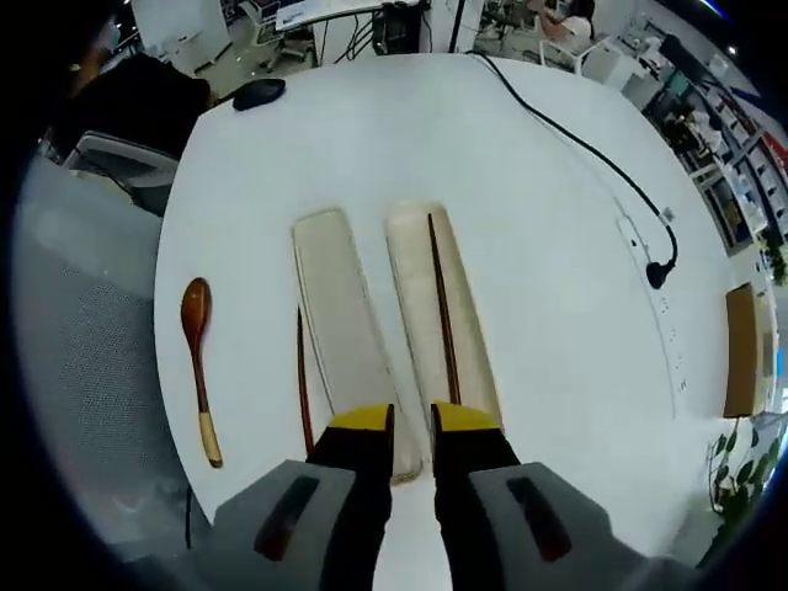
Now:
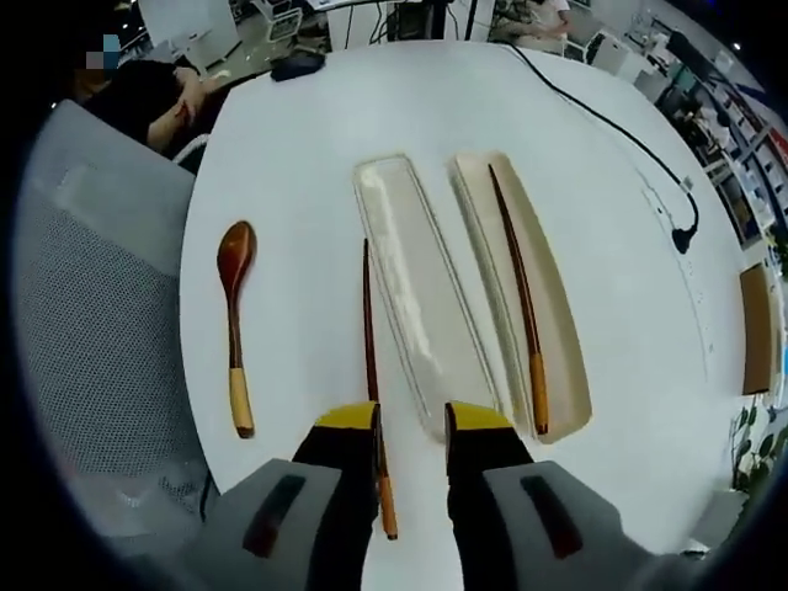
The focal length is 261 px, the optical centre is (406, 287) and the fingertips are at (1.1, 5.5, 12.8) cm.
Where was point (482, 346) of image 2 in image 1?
[400, 402]
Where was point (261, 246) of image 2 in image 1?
[215, 303]
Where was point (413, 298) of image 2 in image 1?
[340, 364]
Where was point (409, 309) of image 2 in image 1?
[336, 373]
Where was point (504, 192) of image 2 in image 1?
[438, 249]
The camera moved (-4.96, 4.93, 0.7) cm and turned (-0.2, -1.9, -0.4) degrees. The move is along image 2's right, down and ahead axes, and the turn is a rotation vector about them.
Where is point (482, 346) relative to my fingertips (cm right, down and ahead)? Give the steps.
Same point in image 1: (400, 402)
Lens distortion: small
Without the rotation = (400, 402) rotated by (0.2, 1.9, 0.4) degrees = (408, 401)
Shift in x = 408 - 482 = -74 px
Pixels from centre = 408 - 406 = 2 px
Depth = (focal length * move right - pixels from centre * move ahead) / shift = (261 * (-4.96) - 2 * 0.7) / (-74) = (-1294.56 - 1.4) / (-74) = -1295.96 / (-74) = 17.5 cm
Right of the camera: about 5.3 cm
Down from the camera: about 4.1 cm
Offset = (right, down, depth) - fingertips = (5.3, 4.1, 17.5) - (1.1, 5.5, 12.8) = (4.2, -1.4, 4.7) cm
If I closed now, would that point be between the fingertips? no
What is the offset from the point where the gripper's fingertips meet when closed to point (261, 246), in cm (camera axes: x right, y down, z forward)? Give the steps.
Same point in image 1: (215, 303)
Lens distortion: too large to triangulate
Depth by eye: about 19.6 cm
Right of the camera: about -12.4 cm
Down from the camera: about -3.5 cm
Offset = (right, down, depth) - fingertips = (-12.4, -3.5, 19.6) - (1.1, 5.5, 12.8) = (-13.5, -9.0, 6.8) cm
If I closed now, would that point be between the fingertips? no
